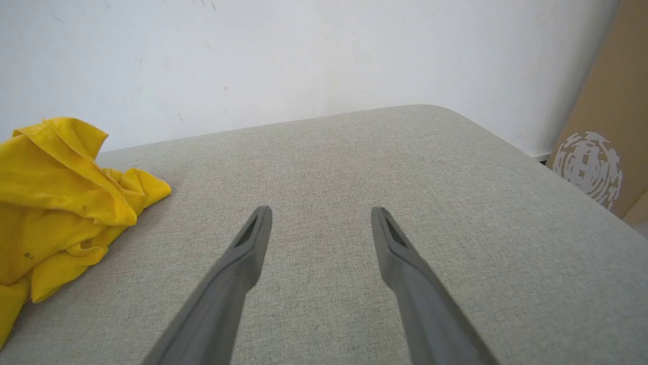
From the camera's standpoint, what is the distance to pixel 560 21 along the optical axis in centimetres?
55.1

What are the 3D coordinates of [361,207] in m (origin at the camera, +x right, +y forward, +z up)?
(0.038, 0.242, -0.026)

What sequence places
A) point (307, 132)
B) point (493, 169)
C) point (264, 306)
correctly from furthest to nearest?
point (307, 132) > point (493, 169) > point (264, 306)

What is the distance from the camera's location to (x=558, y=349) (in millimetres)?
142

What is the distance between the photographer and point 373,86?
23.18 inches

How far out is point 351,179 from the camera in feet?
0.912

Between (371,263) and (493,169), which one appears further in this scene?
(493,169)

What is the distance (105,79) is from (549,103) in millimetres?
1105

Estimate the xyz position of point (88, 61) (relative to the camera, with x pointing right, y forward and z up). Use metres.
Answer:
(-0.476, 0.486, 0.244)

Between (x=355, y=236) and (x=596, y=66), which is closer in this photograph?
(x=355, y=236)

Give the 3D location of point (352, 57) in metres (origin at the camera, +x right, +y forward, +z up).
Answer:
(0.066, 0.547, 0.272)

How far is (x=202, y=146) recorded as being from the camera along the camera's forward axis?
0.390 m

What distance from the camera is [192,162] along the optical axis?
34.0 centimetres

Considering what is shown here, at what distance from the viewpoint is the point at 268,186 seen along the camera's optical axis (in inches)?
10.88

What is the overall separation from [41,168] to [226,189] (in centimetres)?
14.9

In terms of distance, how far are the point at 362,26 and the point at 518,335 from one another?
556 mm

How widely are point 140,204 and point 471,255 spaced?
0.308 metres

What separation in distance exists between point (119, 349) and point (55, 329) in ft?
0.199

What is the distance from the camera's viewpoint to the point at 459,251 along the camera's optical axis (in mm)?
199

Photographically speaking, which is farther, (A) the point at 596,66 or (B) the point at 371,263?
(A) the point at 596,66

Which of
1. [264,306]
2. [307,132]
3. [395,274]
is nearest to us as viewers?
[395,274]

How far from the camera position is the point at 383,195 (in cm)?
25.4
